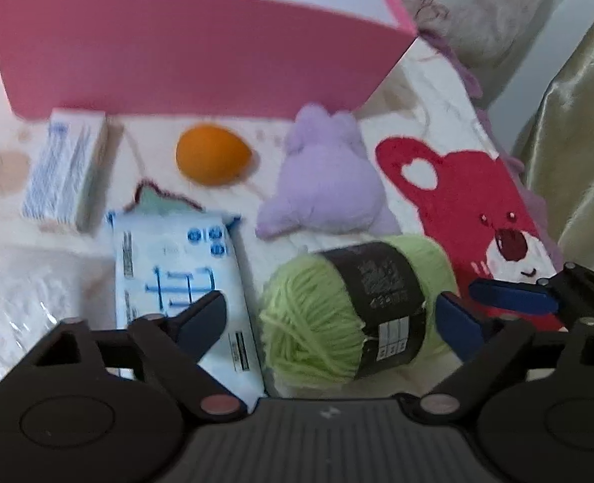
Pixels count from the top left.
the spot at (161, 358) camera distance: 78 mm.
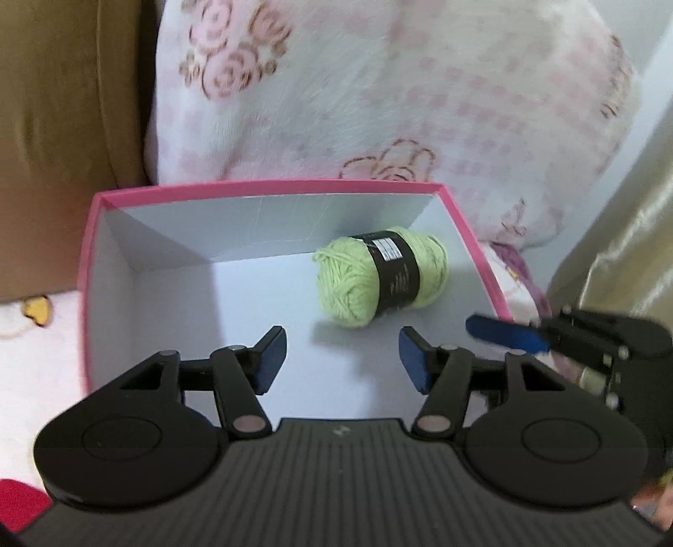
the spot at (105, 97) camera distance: 135 mm.
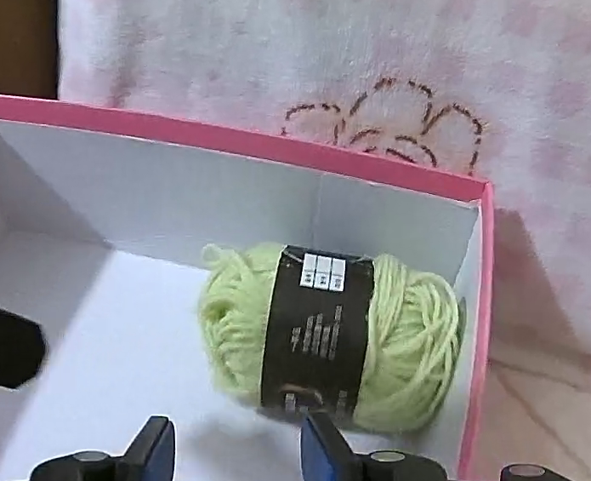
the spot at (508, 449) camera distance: 291 mm.
